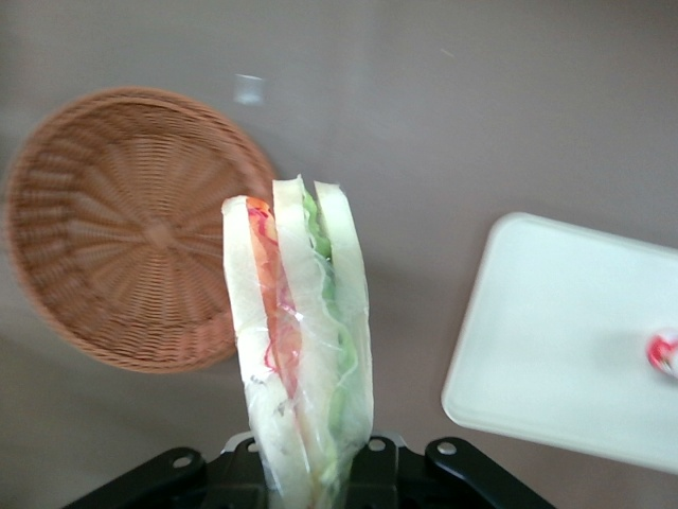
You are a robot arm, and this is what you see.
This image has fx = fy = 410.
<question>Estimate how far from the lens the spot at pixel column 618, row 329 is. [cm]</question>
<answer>49.1 centimetres</answer>
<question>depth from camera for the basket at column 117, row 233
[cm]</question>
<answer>46.2 centimetres</answer>
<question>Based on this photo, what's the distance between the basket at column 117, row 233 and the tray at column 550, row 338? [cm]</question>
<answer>52.1 centimetres</answer>
